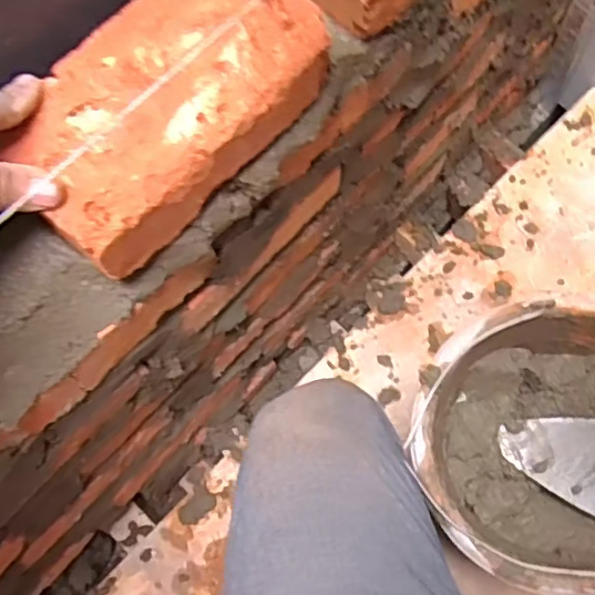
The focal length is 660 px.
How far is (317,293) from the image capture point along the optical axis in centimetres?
72.0

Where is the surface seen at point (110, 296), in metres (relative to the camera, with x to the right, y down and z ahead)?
(-0.110, -0.001, 0.410)

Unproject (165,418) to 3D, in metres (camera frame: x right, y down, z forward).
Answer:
(-0.117, 0.110, 0.620)

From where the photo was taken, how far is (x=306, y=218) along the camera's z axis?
55.4 centimetres

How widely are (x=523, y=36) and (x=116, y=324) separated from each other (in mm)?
546

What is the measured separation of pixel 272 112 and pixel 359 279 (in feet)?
1.457

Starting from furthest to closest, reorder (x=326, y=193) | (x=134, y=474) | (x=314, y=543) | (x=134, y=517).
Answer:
1. (x=134, y=517)
2. (x=134, y=474)
3. (x=326, y=193)
4. (x=314, y=543)

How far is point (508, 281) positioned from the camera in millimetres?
761

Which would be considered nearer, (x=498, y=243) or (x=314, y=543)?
(x=314, y=543)

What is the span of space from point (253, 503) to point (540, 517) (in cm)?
30.1

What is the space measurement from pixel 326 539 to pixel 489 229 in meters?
0.484

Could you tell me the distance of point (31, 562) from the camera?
0.600m

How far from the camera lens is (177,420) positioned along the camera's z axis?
0.652 meters

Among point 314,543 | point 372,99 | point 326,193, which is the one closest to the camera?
point 314,543

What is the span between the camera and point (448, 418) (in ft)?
2.040

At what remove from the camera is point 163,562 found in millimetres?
692

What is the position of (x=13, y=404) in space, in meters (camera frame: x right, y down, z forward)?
(-0.156, 0.060, 0.391)

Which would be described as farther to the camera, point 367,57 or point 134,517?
point 134,517

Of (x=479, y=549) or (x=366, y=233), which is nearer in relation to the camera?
(x=479, y=549)

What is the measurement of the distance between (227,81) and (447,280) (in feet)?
1.512

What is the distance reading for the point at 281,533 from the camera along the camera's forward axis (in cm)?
43.7

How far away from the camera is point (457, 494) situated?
58.8 cm

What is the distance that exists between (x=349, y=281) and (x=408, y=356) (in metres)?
0.117
